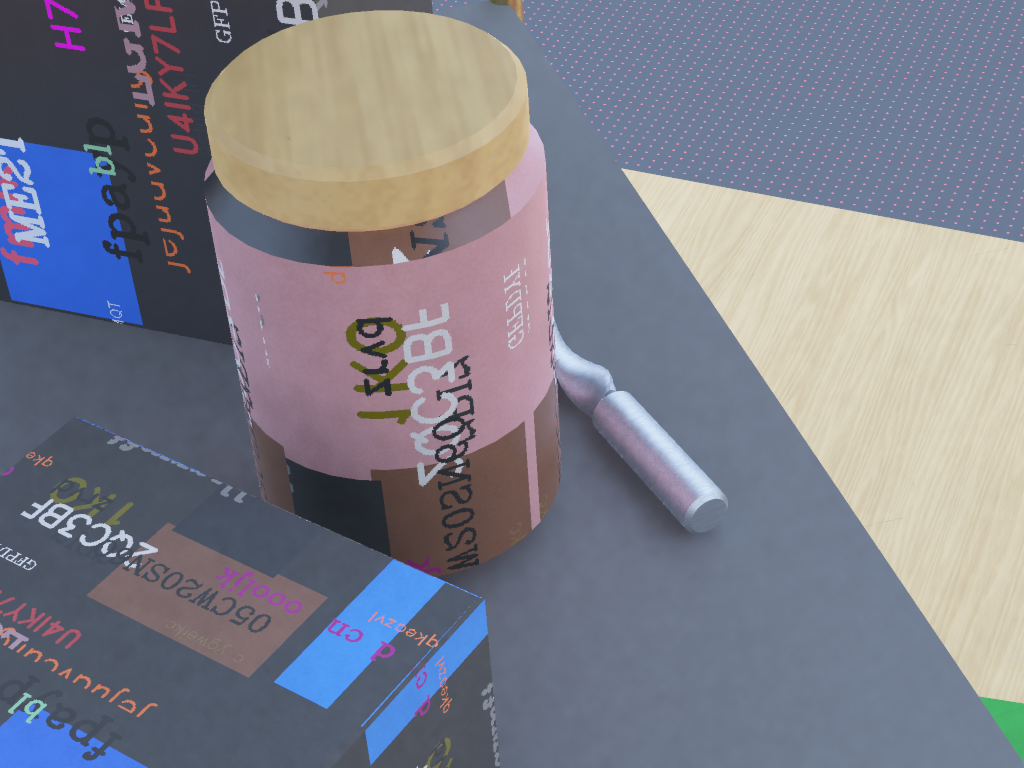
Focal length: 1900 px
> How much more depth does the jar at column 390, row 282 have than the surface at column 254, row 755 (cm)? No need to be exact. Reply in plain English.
Looks like 6 cm.
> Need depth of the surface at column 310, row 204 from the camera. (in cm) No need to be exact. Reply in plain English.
It's roughly 37 cm from the lens.
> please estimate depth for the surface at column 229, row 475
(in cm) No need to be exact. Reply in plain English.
47 cm, roughly.
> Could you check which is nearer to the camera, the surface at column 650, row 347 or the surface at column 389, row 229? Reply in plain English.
Going with the surface at column 389, row 229.
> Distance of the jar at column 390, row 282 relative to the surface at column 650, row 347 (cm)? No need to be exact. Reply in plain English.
Roughly 14 cm.
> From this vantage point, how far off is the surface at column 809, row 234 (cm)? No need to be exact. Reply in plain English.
104 cm, roughly.
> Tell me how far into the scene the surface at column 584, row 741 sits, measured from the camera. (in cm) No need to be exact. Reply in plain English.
Around 40 cm.
